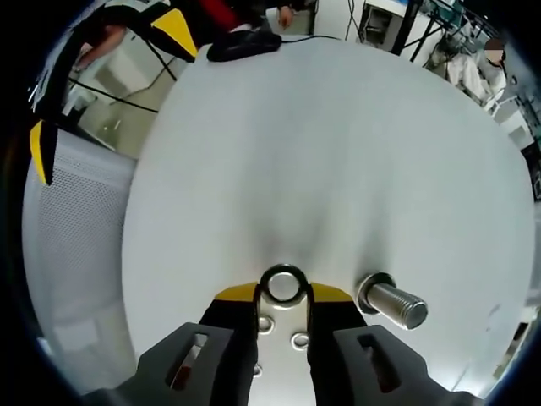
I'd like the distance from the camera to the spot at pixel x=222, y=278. 13.8cm or so.
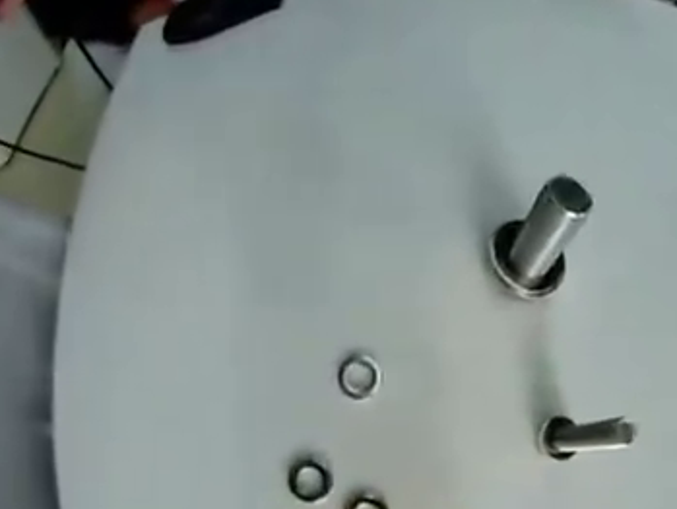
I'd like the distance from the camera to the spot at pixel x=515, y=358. 16.7cm or so.
